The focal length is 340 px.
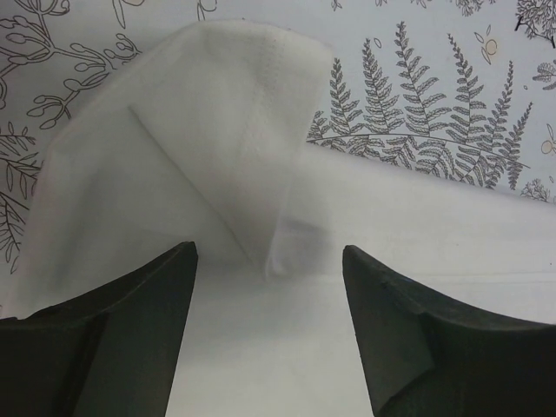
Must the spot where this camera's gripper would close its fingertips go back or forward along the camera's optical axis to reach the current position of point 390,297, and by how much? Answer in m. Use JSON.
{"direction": "back", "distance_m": 0.056}

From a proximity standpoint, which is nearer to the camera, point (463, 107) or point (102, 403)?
point (102, 403)

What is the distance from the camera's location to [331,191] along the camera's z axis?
16.8 cm

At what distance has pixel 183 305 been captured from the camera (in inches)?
5.29

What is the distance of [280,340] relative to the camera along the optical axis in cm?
17.8

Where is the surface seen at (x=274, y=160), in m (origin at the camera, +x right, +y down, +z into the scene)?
(0.001, -0.022, 0.149)

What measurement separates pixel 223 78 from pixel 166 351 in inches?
4.07

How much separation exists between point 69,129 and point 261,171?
76 mm

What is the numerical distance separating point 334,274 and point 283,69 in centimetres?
10.3

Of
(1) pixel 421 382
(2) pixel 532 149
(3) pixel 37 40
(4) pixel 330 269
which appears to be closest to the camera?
(1) pixel 421 382

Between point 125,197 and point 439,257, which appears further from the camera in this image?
point 439,257

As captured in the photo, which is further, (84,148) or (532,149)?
(532,149)

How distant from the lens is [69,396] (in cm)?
6.5

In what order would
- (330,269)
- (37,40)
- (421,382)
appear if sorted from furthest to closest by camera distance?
(330,269)
(37,40)
(421,382)

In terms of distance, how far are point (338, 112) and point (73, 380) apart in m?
0.142

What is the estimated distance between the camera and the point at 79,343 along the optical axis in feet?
0.208

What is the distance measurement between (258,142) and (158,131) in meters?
0.040

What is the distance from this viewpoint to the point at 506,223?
205 millimetres

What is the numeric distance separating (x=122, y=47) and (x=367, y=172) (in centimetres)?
12.2

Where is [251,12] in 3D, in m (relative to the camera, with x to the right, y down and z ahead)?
(-0.008, -0.082, 0.140)

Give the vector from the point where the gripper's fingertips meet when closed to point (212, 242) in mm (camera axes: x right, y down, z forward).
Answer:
(-25, -4, 4)

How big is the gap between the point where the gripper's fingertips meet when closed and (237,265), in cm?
2.0

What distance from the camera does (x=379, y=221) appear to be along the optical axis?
0.588ft

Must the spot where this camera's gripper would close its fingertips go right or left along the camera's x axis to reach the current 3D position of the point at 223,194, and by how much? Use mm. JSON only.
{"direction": "left", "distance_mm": 19}

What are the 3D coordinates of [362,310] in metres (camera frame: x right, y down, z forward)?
(0.033, 0.036, 0.122)

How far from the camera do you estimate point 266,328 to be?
174mm

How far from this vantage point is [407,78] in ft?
0.545
